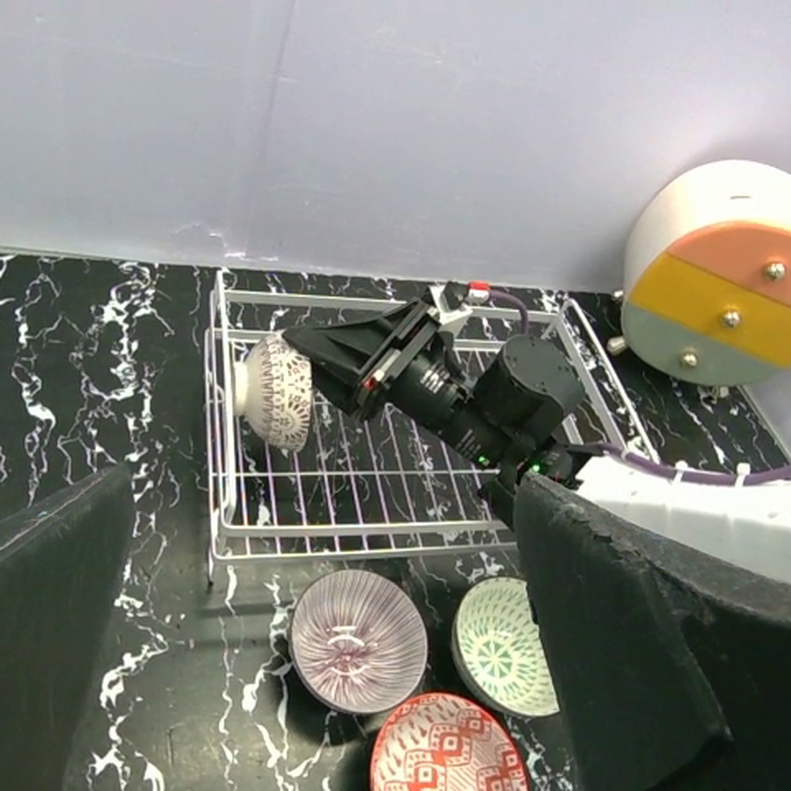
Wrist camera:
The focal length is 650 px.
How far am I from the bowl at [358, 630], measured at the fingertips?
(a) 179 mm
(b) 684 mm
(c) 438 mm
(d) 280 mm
(c) 438 mm
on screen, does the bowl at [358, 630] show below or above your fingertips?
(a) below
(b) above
(a) below
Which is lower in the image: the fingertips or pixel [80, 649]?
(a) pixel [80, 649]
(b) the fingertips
(a) pixel [80, 649]
